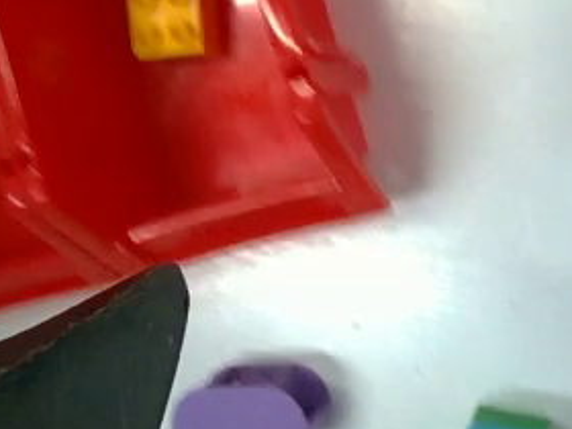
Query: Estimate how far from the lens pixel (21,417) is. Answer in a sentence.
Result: The depth is 98 millimeters.
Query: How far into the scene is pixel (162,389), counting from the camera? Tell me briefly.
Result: About 147 millimeters.
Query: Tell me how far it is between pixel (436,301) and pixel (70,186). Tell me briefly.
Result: approx 154 millimeters
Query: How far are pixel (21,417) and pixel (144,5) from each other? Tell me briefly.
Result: Estimated: 274 millimeters.
